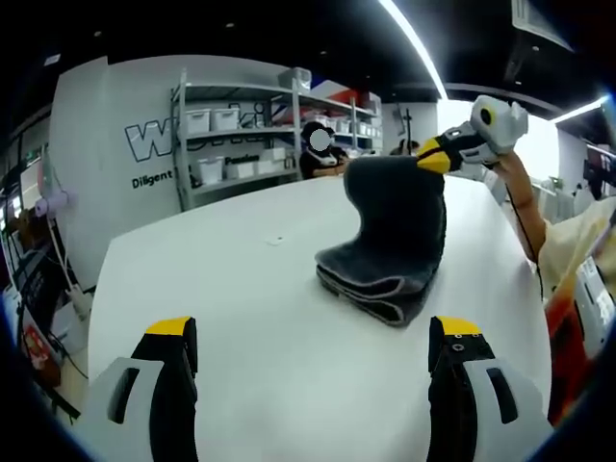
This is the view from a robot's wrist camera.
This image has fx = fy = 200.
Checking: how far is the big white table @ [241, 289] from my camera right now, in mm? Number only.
305

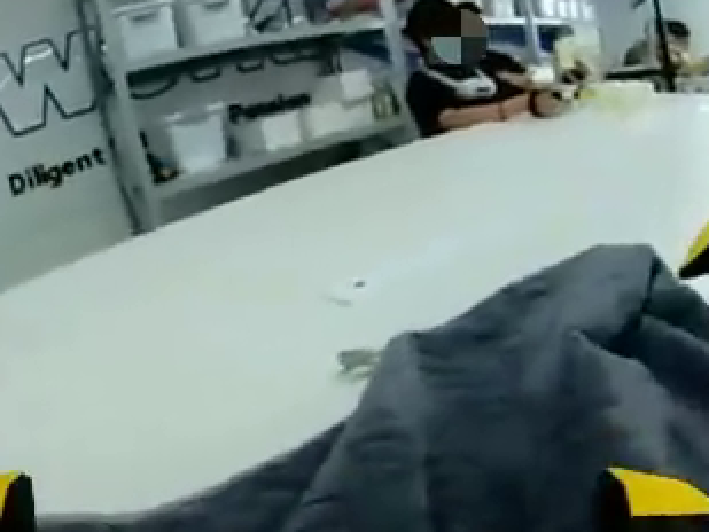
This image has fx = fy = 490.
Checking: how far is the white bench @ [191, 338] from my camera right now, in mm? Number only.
415

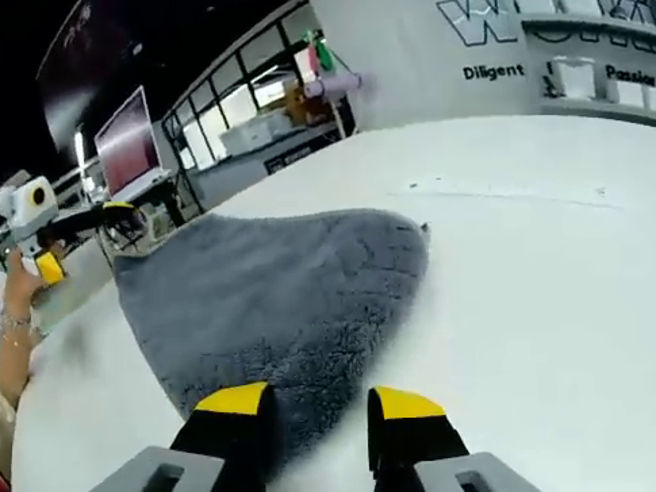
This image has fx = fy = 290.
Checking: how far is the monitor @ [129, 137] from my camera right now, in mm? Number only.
596

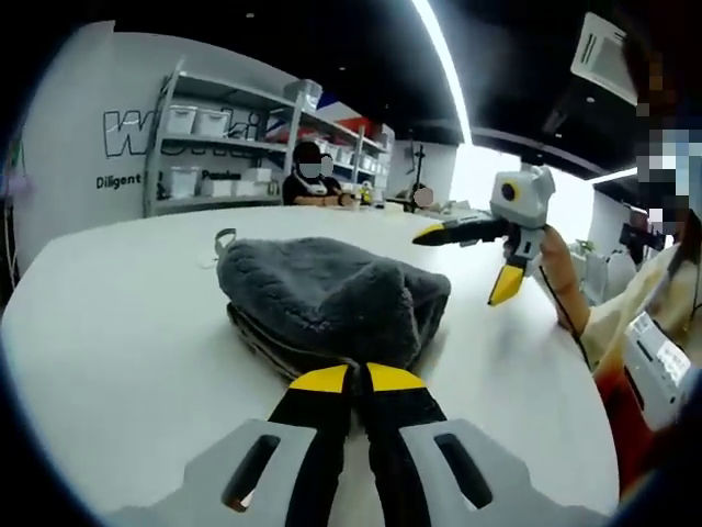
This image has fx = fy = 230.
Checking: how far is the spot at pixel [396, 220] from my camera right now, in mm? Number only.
1257

